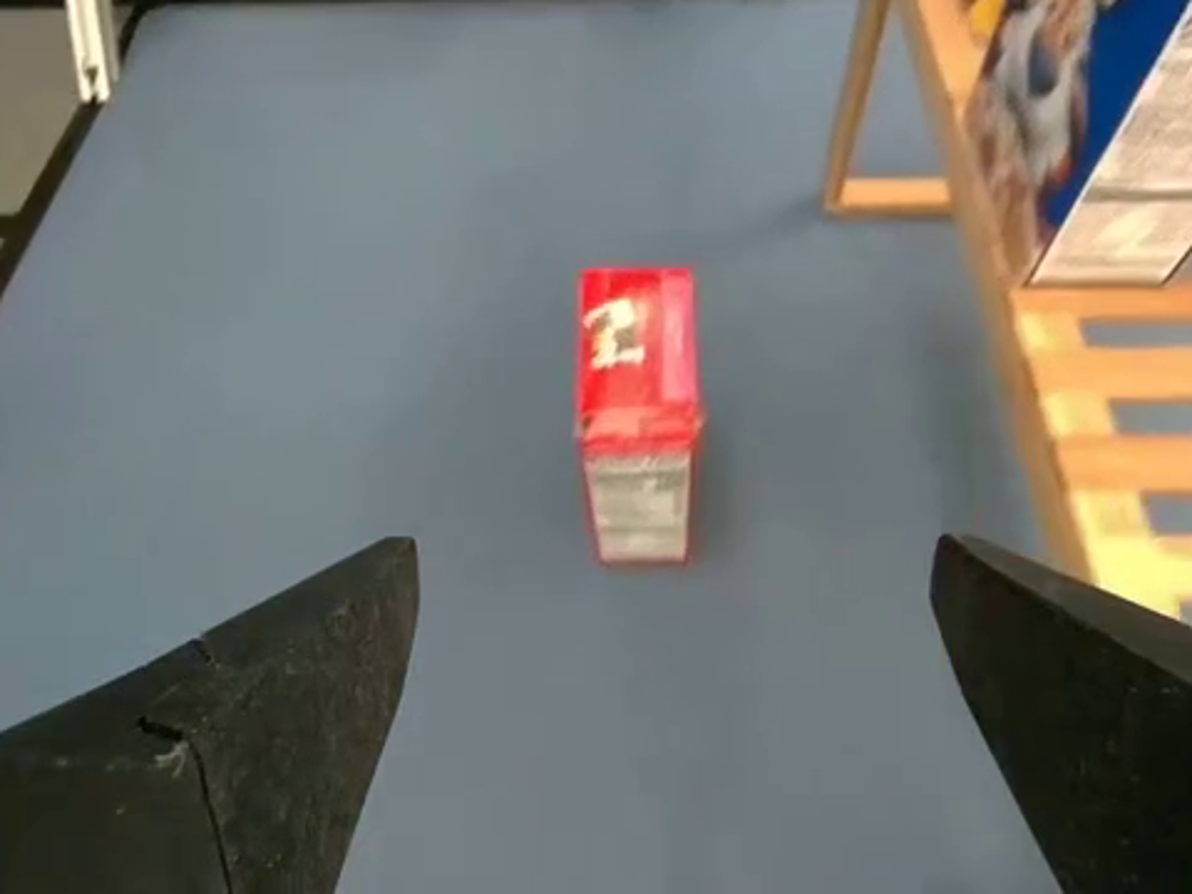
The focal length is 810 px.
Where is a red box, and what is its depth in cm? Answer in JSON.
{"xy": [636, 396], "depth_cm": 26.4}
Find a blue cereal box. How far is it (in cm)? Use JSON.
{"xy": [1138, 95], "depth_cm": 17.0}
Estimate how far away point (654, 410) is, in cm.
26.2
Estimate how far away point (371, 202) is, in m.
0.490
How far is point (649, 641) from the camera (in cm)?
34.9
